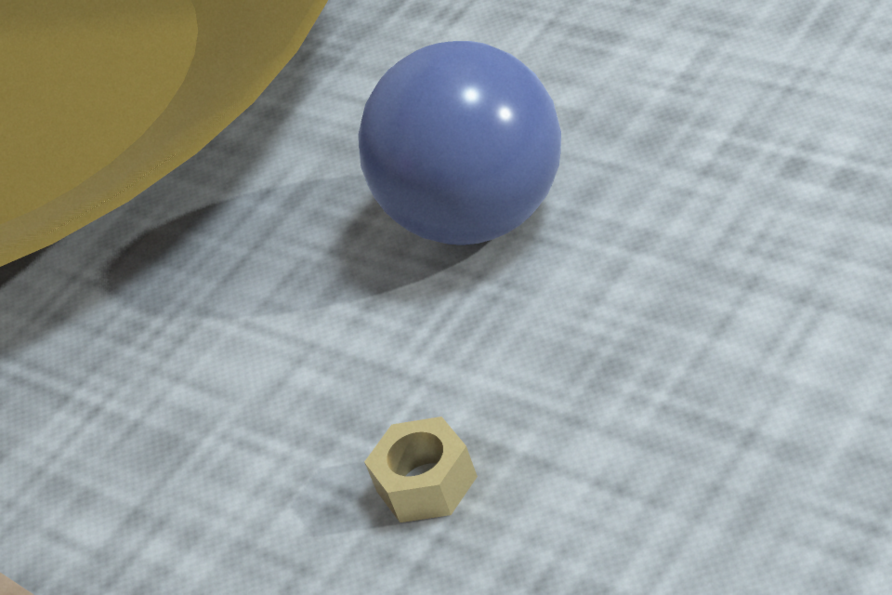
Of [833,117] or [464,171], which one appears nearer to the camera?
[464,171]

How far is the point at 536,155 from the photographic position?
36.9 centimetres

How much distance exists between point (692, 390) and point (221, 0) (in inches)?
7.00

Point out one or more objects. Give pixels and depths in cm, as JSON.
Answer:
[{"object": "ball", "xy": [459, 142], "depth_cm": 36.3}]

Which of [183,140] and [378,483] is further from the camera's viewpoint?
[183,140]

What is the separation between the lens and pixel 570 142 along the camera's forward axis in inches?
16.00

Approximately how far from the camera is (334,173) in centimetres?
41.9

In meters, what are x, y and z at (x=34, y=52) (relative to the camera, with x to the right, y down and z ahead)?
(-0.101, -0.060, 0.477)

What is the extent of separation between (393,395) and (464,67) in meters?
0.063

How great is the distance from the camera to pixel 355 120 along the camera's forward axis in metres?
0.431

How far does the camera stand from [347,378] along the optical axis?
0.372 m

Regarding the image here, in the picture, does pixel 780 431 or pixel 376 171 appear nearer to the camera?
pixel 780 431

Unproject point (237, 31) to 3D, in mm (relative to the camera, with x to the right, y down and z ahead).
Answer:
(-48, -62, 452)

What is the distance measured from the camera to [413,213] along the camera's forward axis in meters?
0.372

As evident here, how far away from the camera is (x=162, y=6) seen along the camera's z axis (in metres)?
0.478

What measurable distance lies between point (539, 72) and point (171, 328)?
0.099m

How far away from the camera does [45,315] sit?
409mm

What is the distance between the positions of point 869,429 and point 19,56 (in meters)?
0.244
